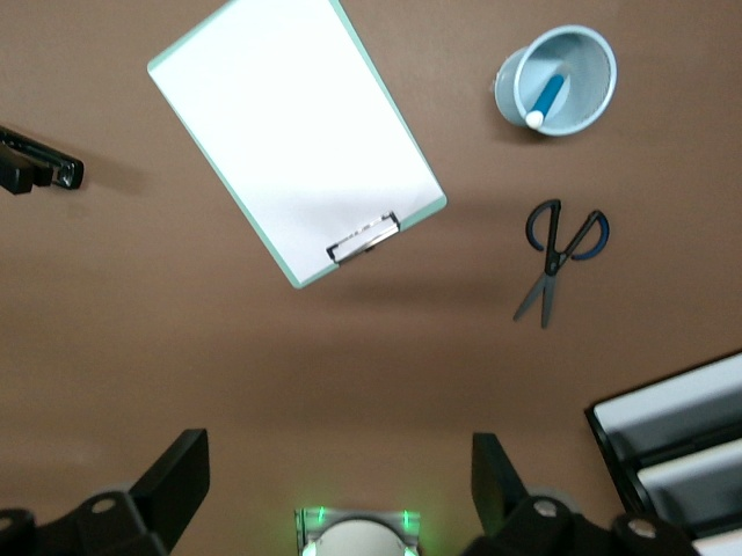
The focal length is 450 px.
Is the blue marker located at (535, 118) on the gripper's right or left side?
right
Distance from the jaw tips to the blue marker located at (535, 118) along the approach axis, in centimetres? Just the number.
25
